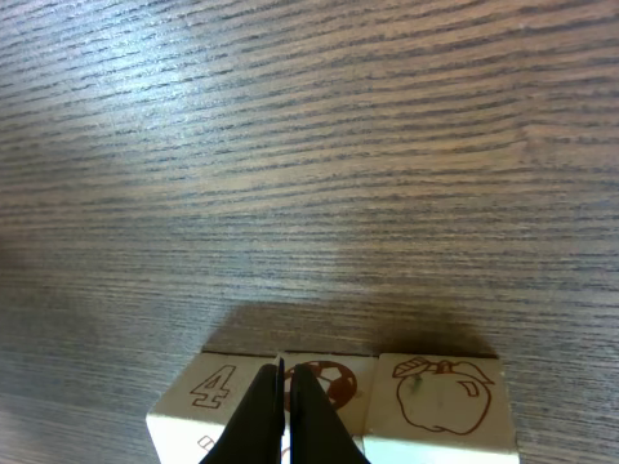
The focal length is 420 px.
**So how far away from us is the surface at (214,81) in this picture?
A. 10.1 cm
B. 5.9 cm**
A.

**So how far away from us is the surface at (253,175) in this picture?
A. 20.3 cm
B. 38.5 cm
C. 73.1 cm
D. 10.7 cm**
D.

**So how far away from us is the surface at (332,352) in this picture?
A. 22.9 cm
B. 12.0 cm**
B.

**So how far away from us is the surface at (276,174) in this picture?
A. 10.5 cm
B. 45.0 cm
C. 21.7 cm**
A.

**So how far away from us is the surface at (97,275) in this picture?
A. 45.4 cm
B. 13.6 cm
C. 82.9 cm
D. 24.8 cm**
B.

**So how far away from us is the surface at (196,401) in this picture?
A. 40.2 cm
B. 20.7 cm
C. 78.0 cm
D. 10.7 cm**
D.

